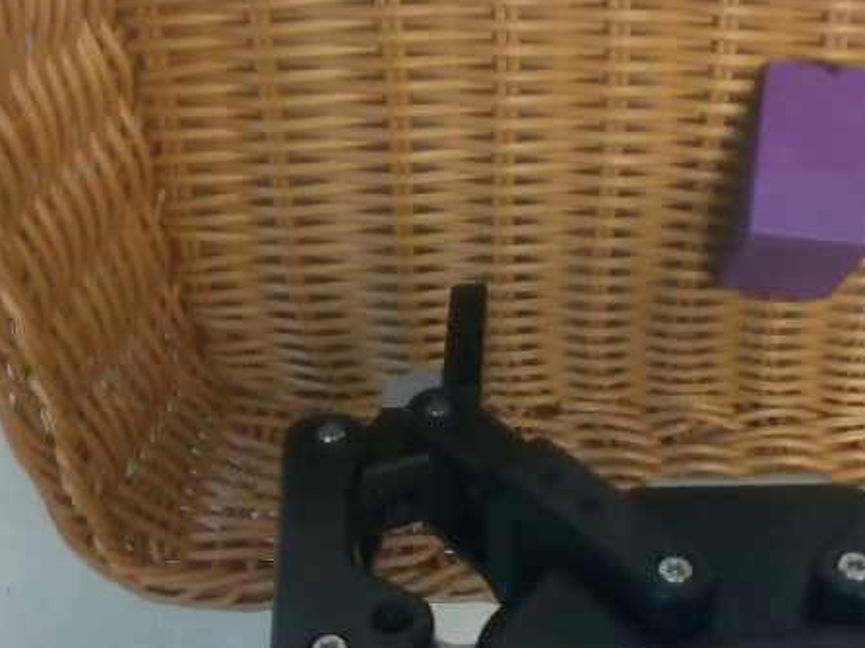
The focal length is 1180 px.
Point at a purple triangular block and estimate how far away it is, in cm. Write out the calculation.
Pixel: (807, 177)
Edges: (789, 299), (838, 67)
Size in pixels = sqrt((838 - 789)^2 + (299 - 67)^2) = 237 px
Real size: about 6.0 cm
Depth = focal length * real size / size in pixels = 1180 * 6.0 / 237 = 29.9 cm
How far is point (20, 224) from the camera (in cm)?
25.4
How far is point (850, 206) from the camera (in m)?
0.283
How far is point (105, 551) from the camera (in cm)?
30.4
